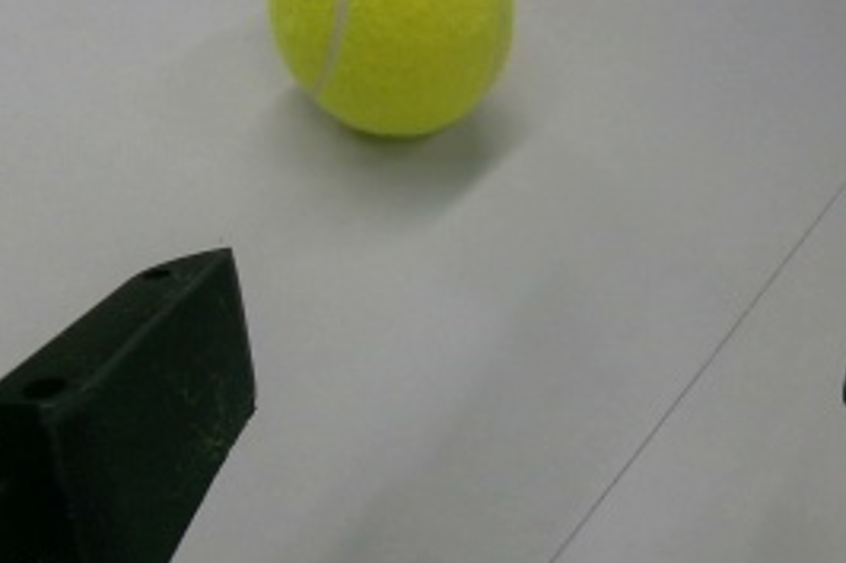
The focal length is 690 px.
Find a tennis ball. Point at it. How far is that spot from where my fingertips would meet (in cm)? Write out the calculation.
Where the fingertips would meet: at (535, 313), depth ≈ 10.8 cm
Tennis ball: at (389, 30), depth ≈ 16.4 cm
Ahead = object depth − fingertip depth = 16.4 − 10.8 = 5.6 cm
Right of the fingertips ≈ -3.2 cm
Down from the fingertips ≈ -7.0 cm
Straight-line distance = √(ahead² + right² + down²) = √(5.6² + (-3.2)² + (-7.0)²) = 9.5 cm
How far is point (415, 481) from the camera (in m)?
0.16
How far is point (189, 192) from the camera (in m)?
0.19
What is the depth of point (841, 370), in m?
0.19
